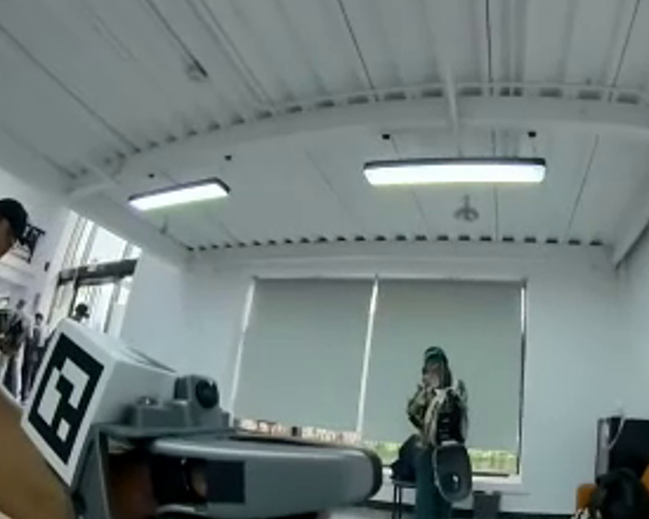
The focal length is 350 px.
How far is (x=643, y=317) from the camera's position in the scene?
7.598 ft

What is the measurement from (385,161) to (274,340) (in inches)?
116.55

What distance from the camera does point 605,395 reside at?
2.554 metres

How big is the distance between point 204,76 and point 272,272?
281.7 cm

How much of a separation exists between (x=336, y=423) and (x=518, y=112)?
3546mm

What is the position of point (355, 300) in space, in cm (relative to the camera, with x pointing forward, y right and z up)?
(445.5, 35.8, -49.5)

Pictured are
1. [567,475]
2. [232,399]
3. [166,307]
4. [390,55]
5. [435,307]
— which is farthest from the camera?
[166,307]

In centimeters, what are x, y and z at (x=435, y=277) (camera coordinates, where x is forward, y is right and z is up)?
(408.1, 126.1, -18.3)

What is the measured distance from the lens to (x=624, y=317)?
2.758m

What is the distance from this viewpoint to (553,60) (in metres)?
1.737

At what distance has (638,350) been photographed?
2.330m

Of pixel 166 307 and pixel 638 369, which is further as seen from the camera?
pixel 166 307

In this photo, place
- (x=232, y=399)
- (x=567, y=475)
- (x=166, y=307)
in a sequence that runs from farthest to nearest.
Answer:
1. (x=166, y=307)
2. (x=232, y=399)
3. (x=567, y=475)

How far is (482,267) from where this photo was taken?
12.484ft

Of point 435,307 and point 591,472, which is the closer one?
point 591,472

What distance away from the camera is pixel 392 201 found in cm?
359.5

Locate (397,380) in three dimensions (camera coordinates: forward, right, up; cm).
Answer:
(379.5, 75.0, -133.5)

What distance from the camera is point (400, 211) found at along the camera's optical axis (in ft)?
12.180

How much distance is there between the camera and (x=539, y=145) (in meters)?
2.342

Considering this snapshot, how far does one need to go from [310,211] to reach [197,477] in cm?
399.8

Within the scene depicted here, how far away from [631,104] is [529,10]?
2.999 feet

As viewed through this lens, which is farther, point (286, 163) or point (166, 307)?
point (166, 307)

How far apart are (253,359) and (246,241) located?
153.5cm
